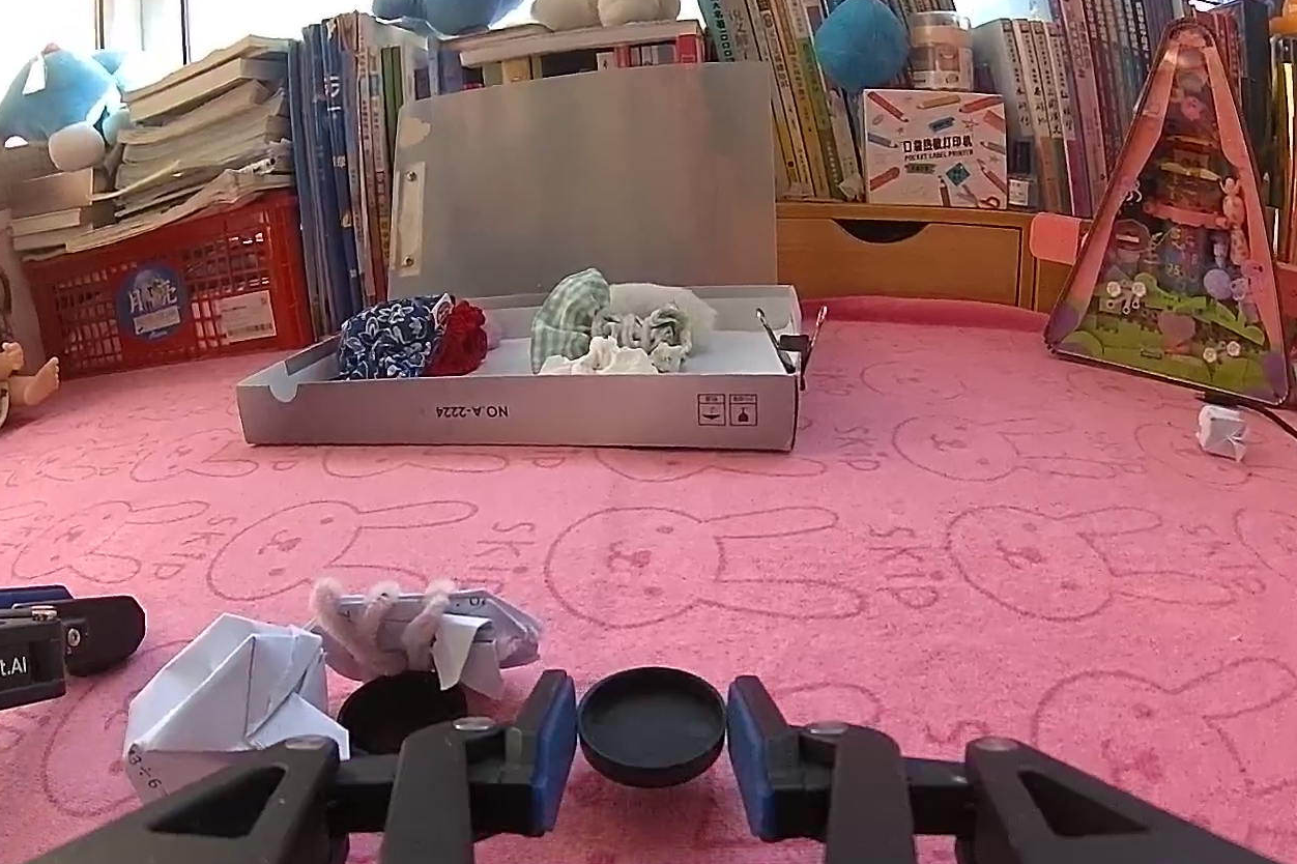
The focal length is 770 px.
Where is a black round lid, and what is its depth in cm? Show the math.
Pixel: (650, 727)
Opposite edges: (652, 667), (652, 787)
Size in pixels = 787 − 667 = 120 px
Real size ≈ 2.5 cm
Distance from the camera = focal length × real size ÷ size in pixels = 770 × 2.5 ÷ 120 = 16.0 cm
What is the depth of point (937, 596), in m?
0.227
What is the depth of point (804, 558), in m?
0.254
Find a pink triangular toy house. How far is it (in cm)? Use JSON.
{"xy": [1179, 293], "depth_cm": 40.1}
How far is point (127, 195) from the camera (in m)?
0.557
